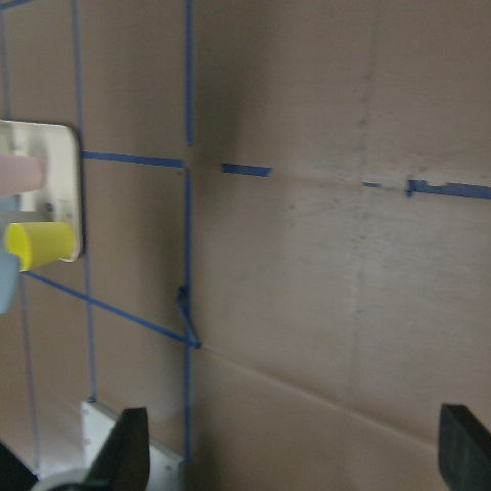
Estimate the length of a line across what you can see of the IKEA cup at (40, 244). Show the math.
Real span ≈ 6.8 cm
Edge pixels: (40, 222), (40, 265)
Span in pixels = 265 - 222 = 43 px
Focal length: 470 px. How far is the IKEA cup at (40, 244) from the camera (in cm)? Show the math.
Depth = focal length * real span / span in pixels = 470 * 6.8 / 43 = 74.3 cm
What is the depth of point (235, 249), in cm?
55.7
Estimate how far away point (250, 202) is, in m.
0.530
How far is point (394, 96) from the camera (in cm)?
40.7
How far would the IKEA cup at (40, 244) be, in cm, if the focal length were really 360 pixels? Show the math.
Depth = focal length * real span / span in pixels = 360 * 6.8 / 43 = 56.9 cm
